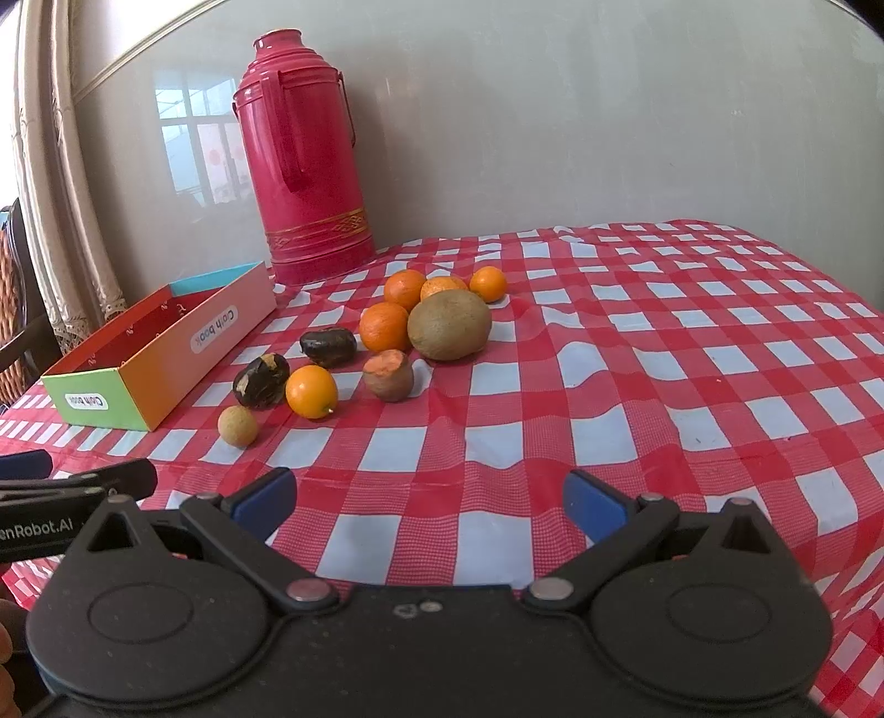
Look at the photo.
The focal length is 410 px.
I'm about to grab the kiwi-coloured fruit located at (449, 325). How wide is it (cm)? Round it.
6cm.
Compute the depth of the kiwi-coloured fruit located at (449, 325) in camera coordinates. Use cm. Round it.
26cm.
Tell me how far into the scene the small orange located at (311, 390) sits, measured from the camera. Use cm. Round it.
23cm.
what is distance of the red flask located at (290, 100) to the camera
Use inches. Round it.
15in.
